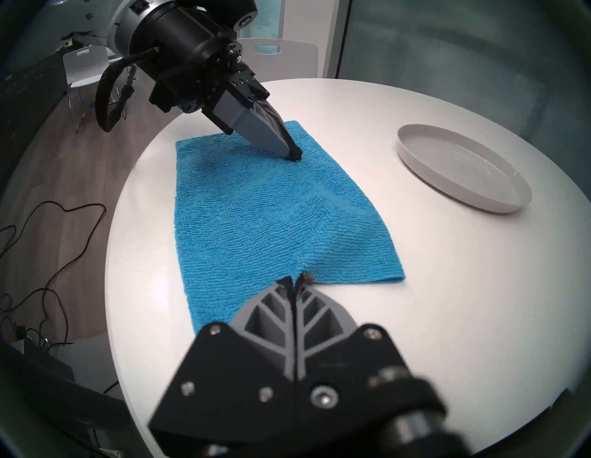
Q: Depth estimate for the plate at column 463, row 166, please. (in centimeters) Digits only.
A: 27
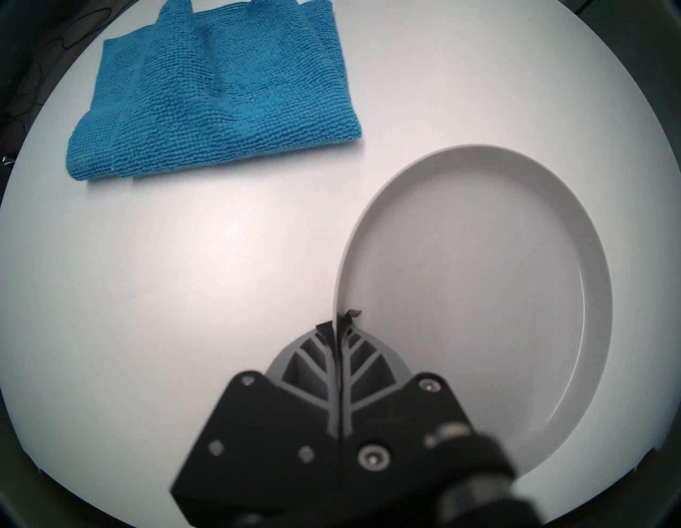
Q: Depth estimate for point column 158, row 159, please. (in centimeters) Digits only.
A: 11
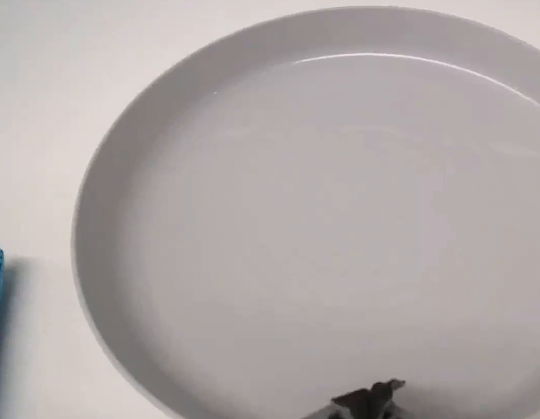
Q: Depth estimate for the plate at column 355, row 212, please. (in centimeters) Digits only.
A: 17
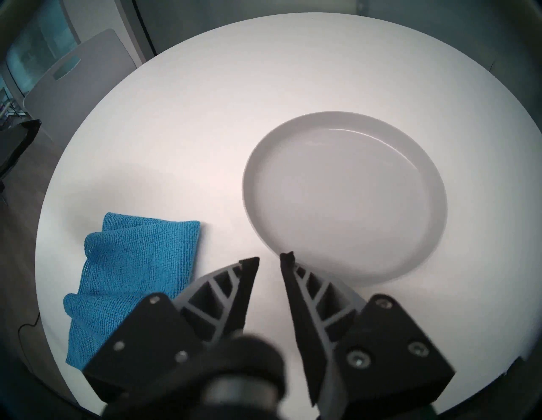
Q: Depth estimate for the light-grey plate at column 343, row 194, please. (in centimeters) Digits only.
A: 19
